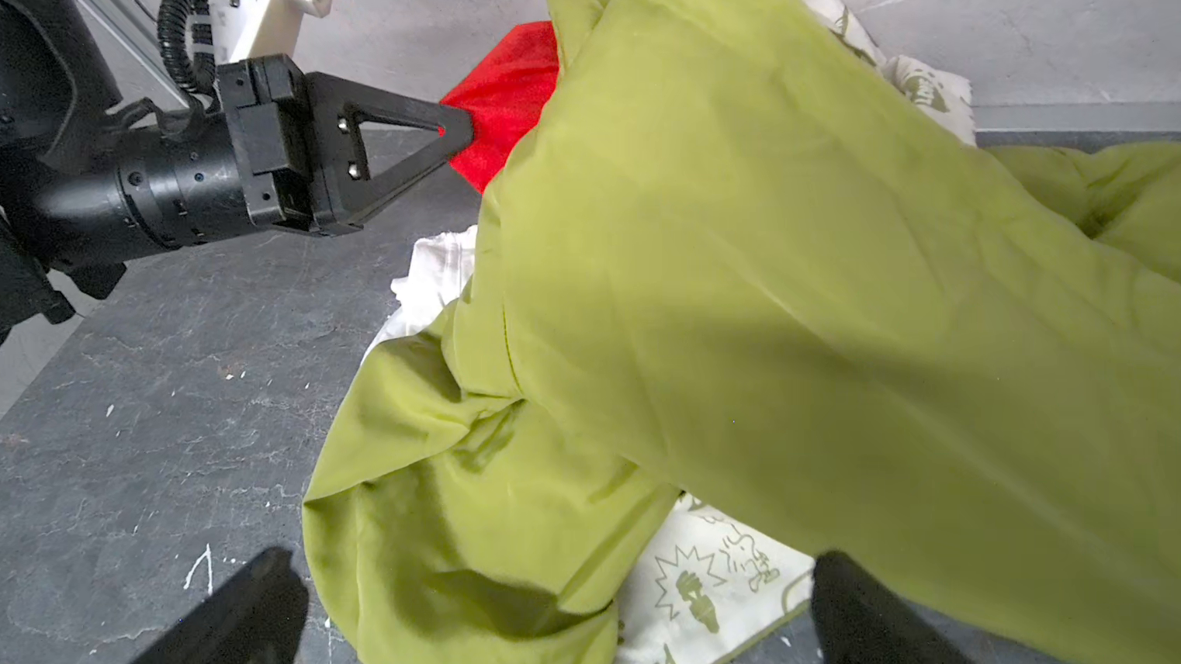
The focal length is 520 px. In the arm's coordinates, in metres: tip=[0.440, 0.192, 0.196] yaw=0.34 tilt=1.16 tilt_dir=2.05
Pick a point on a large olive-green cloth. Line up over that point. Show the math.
Large olive-green cloth: at (978, 366)
Spot straight below the gripper: (674, 654)
Offset right in the image ≈ 0.123 m
Offset up in the image ≈ 0.066 m
Image right, in the arm's axes = (cos(yaw), sin(yaw)) = (cos(0.34), sin(0.34)) = (0.943, 0.333)
Image up, in the arm's axes = (-sin(yaw), cos(yaw)) = (-0.333, 0.943)
Move = offset right · image right + offset up · image up = 0.123 · (0.943, 0.333) + 0.066 · (-0.333, 0.943) = (0.094, 0.103) m
Target = tip + move = (0.440, 0.192) + (0.094, 0.103) = (0.534, 0.295) m
Length of the move = √(0.094² + 0.103²) = 0.139 m
Lined up to begin with (within 0.02 m)? 0.139 ≥ 0.02, so no
